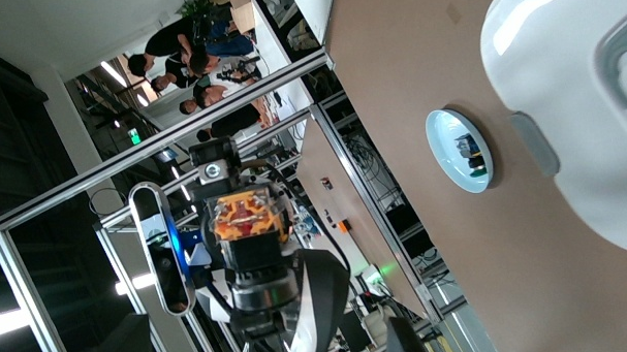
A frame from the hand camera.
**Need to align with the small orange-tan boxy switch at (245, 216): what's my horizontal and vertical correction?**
2.1 centimetres left; 2.9 centimetres up

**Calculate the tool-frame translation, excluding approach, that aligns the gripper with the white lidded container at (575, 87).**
21.2 centimetres right; 11.2 centimetres up

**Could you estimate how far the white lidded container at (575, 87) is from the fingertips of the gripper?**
27.5 centimetres

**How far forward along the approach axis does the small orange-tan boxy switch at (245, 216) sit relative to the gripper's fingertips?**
8.3 centimetres

